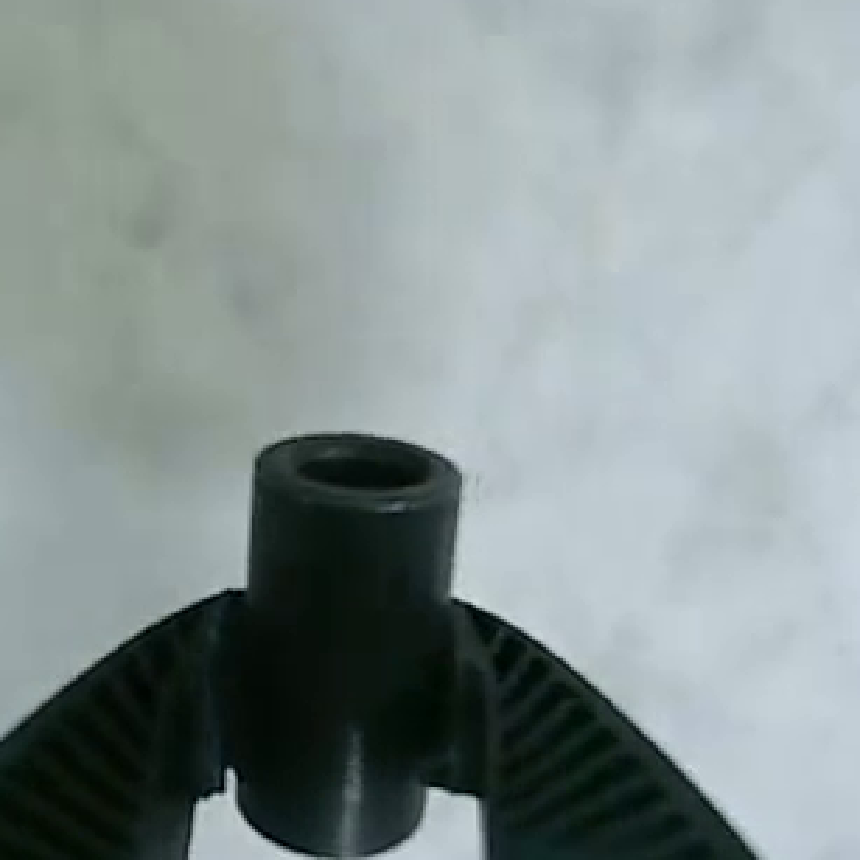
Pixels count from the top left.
### Can you tell how far the black sleeve is from the camera, in cm? Return JSON.
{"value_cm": 11.1}

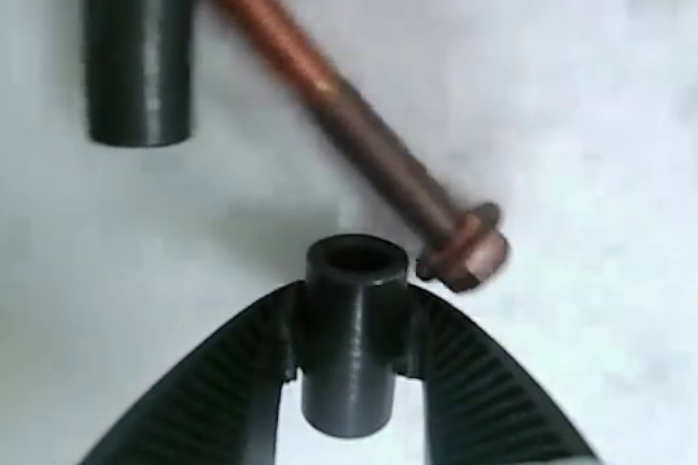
### Can you tell how far the copper bolt is from the camera, in cm? Return JSON.
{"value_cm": 11.2}

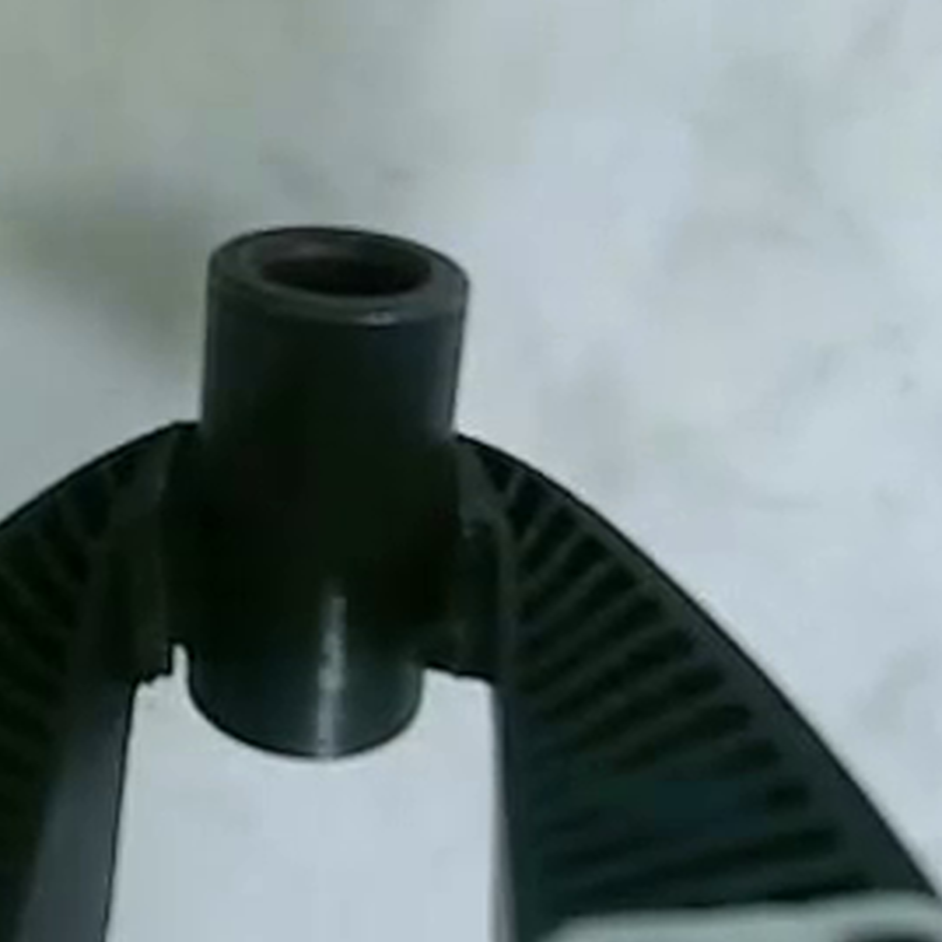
### Can you tell how far the short black cylindrical sleeve is from the camera, in cm? Return JSON.
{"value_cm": 11.2}

